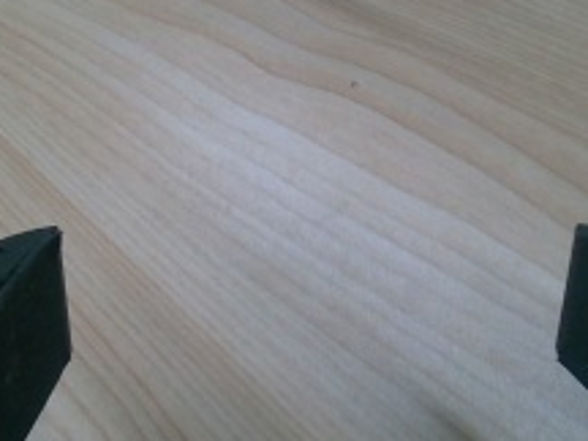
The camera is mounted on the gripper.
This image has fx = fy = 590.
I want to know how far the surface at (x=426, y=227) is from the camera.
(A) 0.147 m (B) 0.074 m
(A) 0.147 m
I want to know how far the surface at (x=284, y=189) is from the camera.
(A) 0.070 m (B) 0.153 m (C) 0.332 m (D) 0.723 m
(B) 0.153 m
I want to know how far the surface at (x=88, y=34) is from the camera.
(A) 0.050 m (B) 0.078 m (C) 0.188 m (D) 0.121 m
(C) 0.188 m
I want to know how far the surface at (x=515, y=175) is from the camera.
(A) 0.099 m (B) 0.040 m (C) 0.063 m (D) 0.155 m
(D) 0.155 m
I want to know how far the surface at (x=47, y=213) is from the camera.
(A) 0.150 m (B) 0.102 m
(A) 0.150 m
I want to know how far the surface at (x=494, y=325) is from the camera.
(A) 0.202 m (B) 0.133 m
(B) 0.133 m
